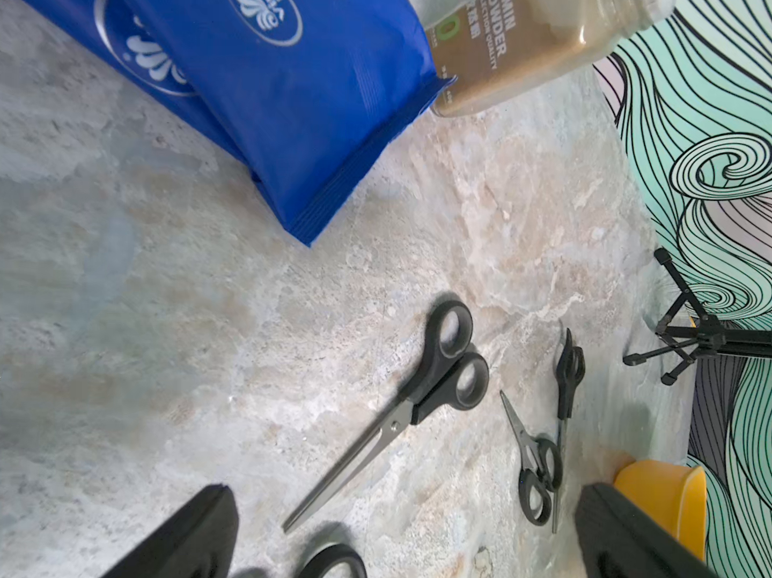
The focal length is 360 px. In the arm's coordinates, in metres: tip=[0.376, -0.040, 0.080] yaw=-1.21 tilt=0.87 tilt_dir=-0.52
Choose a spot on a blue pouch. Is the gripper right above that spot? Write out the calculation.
Blue pouch: pixel (301, 53)
Going straight down, the gripper lands at: (287, 434)
Offset right in the image ~ -0.012 m, after correcting for the viewing angle (in raw pixels, the point is right of the landing spot)
Offset up in the image ~ 0.129 m
Image right, in the arm's axes = (cos(yaw), sin(yaw)) = (cos(-1.21), sin(-1.21)) = (0.353, -0.936)
Image up, in the arm's axes = (-sin(yaw), cos(yaw)) = (0.936, 0.353)
Move = offset right * image right + offset up * image up = -0.012 * (0.353, -0.936) + 0.129 * (0.936, 0.353) = (0.117, 0.057) m
New position = tip + move = (0.376, -0.040) + (0.117, 0.057) = (0.493, 0.017) m
Distance to move = sqrt(0.117**2 + 0.057**2) = 0.130 m
Lined up (within 0.02 m)? 0.130 >= 0.02, so no
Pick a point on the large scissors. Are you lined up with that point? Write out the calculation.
Large scissors: pixel (433, 388)
Going straight down, the gripper lands at: (287, 434)
Offset right in the image ~ 0.080 m
Offset up in the image ~ 0.008 m
Image right, in the arm's axes = (cos(yaw), sin(yaw)) = (cos(-1.21), sin(-1.21)) = (0.353, -0.936)
Image up, in the arm's axes = (-sin(yaw), cos(yaw)) = (0.936, 0.353)
Move = offset right * image right + offset up * image up = 0.080 * (0.353, -0.936) + 0.008 * (0.936, 0.353) = (0.036, -0.072) m
New position = tip + move = (0.376, -0.040) + (0.036, -0.072) = (0.412, -0.112) m
Distance to move = sqrt(0.036**2 + (-0.072)**2) = 0.080 m
Lined up (within 0.02 m)? 0.080 >= 0.02, so no
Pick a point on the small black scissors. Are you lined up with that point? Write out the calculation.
Small black scissors: pixel (540, 480)
Going straight down, the gripper lands at: (287, 434)
Offset right in the image ~ 0.208 m
Offset up in the image ~ -0.076 m
Image right, in the arm's axes = (cos(yaw), sin(yaw)) = (cos(-1.21), sin(-1.21)) = (0.353, -0.936)
Image up, in the arm's axes = (-sin(yaw), cos(yaw)) = (0.936, 0.353)
Move = offset right * image right + offset up * image up = 0.208 * (0.353, -0.936) + (-0.076) * (0.936, 0.353) = (0.002, -0.222) m
New position = tip + move = (0.376, -0.040) + (0.002, -0.222) = (0.378, -0.262) m
Distance to move = sqrt(0.002**2 + (-0.222)**2) = 0.222 m
Lined up (within 0.02 m)? 0.222 >= 0.02, so no
